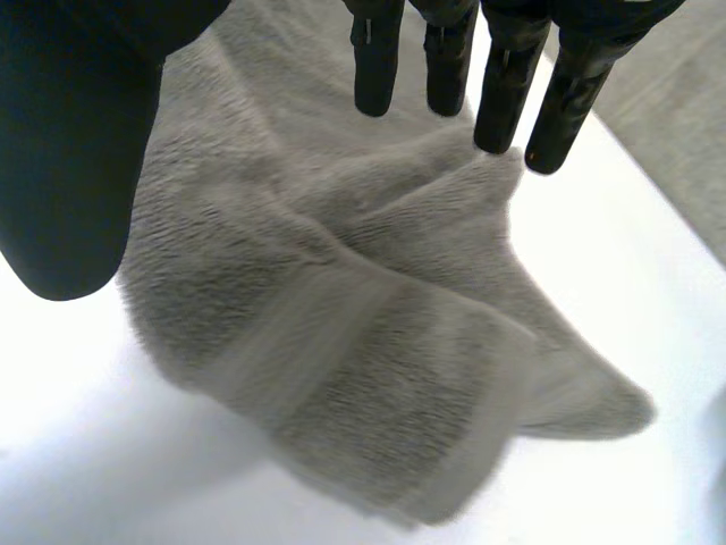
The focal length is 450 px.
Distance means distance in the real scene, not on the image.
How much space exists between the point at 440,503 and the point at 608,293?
0.261 metres

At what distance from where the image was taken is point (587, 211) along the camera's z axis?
0.442 metres

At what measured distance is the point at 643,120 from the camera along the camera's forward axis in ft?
2.020

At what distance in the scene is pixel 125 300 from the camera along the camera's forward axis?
182mm

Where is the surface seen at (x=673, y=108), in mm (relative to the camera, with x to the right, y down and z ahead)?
(417, -213, 587)

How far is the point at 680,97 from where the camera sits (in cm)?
58.0

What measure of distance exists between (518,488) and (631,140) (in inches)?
23.27

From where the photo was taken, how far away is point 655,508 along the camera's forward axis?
261 mm

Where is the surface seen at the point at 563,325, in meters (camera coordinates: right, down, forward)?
(0.142, 0.039, 0.311)

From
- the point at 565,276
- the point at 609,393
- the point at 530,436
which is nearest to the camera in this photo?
the point at 530,436

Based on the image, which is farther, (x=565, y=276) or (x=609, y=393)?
(x=565, y=276)

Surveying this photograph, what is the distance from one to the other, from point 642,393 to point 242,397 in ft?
0.939

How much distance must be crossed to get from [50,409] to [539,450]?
0.750 feet

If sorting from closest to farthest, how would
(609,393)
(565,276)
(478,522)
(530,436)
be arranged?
(478,522)
(530,436)
(609,393)
(565,276)

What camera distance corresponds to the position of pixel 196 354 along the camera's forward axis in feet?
0.600

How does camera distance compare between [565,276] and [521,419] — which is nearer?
[521,419]

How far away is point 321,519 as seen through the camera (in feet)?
0.562

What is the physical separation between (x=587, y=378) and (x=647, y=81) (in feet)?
1.694

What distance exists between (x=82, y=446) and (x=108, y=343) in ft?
0.124

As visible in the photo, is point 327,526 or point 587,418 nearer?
point 327,526

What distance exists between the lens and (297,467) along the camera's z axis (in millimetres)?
177

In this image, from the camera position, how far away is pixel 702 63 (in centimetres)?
55.7

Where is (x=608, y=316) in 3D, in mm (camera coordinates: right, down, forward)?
(198, 38, 353)
